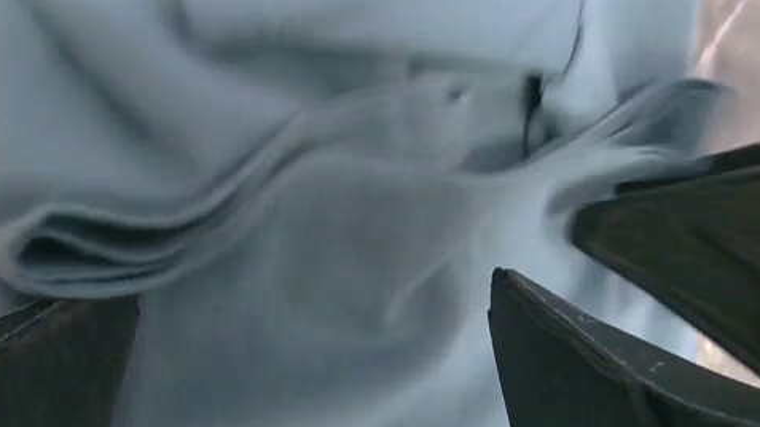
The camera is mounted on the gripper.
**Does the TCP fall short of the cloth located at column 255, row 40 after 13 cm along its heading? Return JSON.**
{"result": false}

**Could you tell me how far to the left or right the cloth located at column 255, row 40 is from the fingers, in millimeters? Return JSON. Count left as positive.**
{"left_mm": 16}

